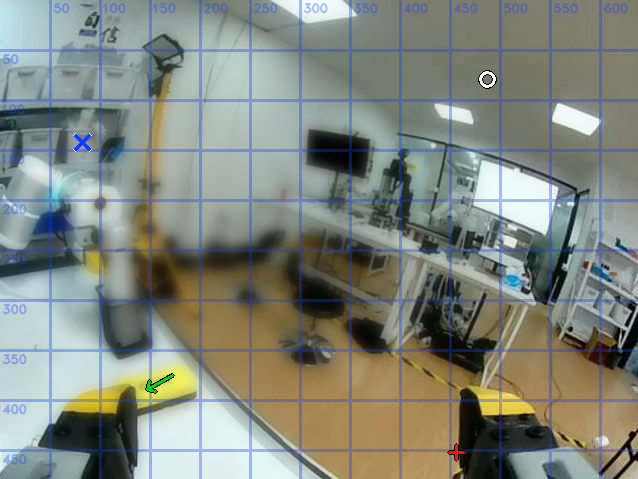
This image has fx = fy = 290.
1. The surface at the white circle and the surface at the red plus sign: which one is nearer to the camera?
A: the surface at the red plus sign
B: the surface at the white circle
A
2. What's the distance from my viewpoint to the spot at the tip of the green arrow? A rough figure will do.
0.3 meters
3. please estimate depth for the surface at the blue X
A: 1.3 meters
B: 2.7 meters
A
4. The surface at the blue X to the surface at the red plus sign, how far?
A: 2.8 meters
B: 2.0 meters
A
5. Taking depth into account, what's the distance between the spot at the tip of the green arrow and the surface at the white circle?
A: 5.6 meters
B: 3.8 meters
B
